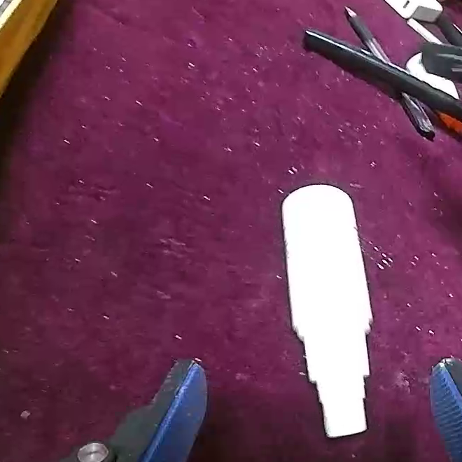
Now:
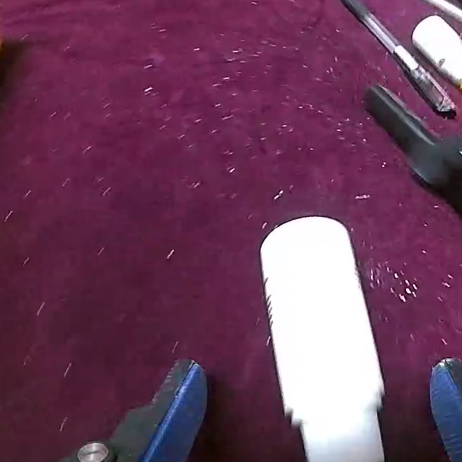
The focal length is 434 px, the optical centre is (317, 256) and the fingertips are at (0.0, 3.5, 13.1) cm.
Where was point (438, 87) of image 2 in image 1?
[422, 111]
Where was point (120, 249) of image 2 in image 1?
[159, 191]
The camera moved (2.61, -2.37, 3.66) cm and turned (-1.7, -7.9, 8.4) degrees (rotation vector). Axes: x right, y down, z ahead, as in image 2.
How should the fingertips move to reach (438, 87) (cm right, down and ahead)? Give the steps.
Match in image 1: (422, 111)
Lens distortion: too large to triangulate
Depth ~ 24.9 cm
Right of the camera ~ 7.6 cm
Down from the camera ~ -10.6 cm
Offset = (right, down, depth) - fingertips = (7.6, -10.6, 24.9) - (0.0, 3.5, 13.1) = (7.6, -14.1, 11.8) cm
Would closing now pinch that exact spot? no
